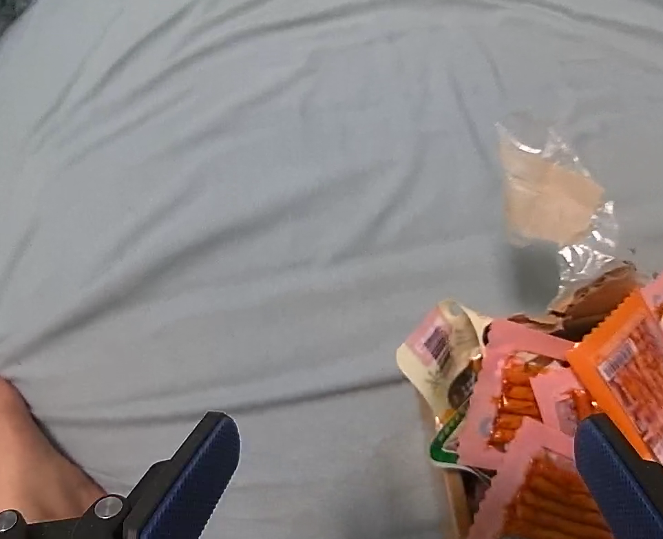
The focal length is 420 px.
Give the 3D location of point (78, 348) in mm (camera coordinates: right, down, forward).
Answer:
(-205, 58, 296)

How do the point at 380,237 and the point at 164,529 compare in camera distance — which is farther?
the point at 380,237

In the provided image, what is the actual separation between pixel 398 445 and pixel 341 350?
0.073 meters

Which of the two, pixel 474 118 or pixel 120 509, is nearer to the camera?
pixel 120 509

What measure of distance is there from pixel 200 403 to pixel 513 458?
0.203 meters

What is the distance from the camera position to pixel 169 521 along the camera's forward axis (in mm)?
72

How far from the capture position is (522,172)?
20.4 centimetres

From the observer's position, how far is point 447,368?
18.5 cm

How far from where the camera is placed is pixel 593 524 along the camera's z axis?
0.141m

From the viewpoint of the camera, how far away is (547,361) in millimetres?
177

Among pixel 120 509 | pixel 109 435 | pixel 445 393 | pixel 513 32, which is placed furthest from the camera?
pixel 513 32

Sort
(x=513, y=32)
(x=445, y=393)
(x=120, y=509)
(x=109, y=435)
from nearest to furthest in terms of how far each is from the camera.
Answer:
(x=120, y=509) < (x=445, y=393) < (x=109, y=435) < (x=513, y=32)

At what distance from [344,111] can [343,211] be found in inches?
4.04

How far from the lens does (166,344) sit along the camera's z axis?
0.291 m

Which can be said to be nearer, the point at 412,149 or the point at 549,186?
the point at 549,186

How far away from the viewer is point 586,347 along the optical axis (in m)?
0.165

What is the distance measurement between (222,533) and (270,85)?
14.51 inches

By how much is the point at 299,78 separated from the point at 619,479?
39.4 centimetres

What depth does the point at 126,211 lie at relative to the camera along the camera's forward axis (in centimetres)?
33.7

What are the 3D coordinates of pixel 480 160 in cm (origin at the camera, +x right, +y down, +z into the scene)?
(12.0, -9.1, 33.0)

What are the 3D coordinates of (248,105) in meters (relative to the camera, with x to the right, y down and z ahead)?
(-0.080, -0.149, 0.369)

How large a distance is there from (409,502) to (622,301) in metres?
0.177

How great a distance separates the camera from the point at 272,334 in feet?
0.944
